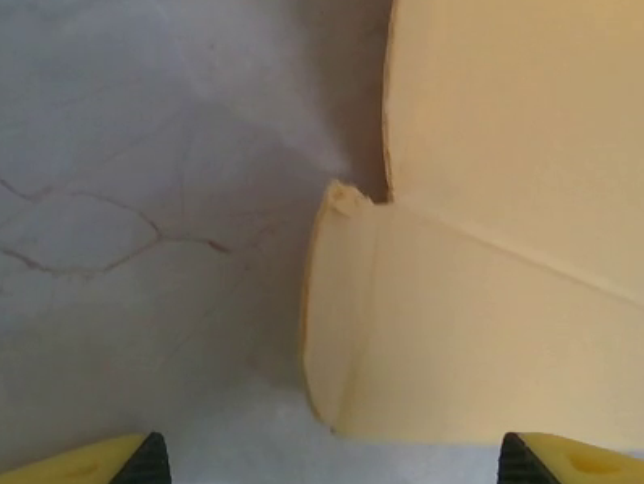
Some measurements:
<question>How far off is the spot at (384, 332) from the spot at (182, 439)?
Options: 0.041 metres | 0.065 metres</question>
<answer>0.041 metres</answer>
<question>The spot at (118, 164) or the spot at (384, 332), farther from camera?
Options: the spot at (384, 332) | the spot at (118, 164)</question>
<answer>the spot at (384, 332)</answer>
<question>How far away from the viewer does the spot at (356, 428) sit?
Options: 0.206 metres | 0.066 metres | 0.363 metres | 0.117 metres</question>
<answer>0.117 metres</answer>
